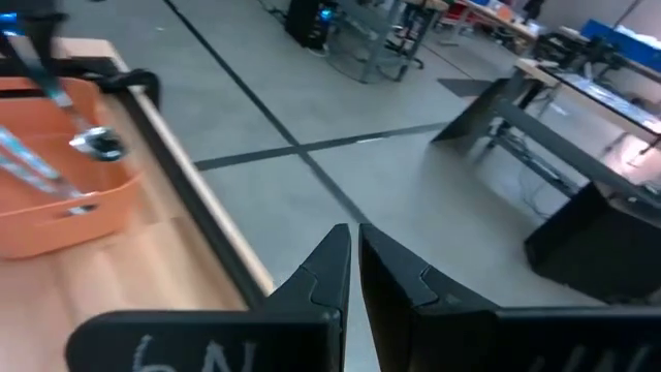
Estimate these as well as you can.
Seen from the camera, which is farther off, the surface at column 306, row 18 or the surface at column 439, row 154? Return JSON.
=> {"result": "surface at column 306, row 18"}
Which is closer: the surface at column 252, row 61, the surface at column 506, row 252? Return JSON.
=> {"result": "surface at column 506, row 252"}
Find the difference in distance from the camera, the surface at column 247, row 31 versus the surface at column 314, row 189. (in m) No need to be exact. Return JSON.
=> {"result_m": 1.3}
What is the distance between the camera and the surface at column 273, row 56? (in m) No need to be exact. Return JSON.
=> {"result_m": 3.0}
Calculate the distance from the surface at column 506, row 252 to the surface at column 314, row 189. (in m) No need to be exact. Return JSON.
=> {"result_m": 1.2}
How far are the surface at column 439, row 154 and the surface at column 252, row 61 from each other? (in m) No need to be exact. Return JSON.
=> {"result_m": 1.7}
